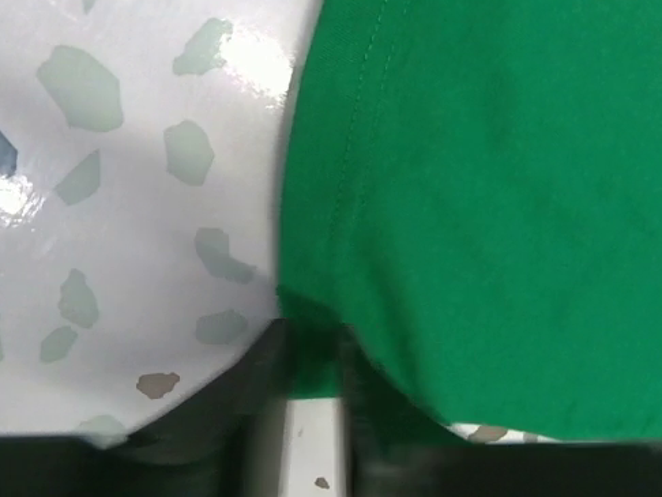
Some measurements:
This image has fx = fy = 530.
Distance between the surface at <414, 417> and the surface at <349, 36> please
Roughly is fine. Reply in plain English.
Roughly 9 cm.
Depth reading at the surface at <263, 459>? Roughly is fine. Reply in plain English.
Estimated at 9 cm.
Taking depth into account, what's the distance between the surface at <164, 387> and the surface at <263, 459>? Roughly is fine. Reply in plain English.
I get 7 cm.
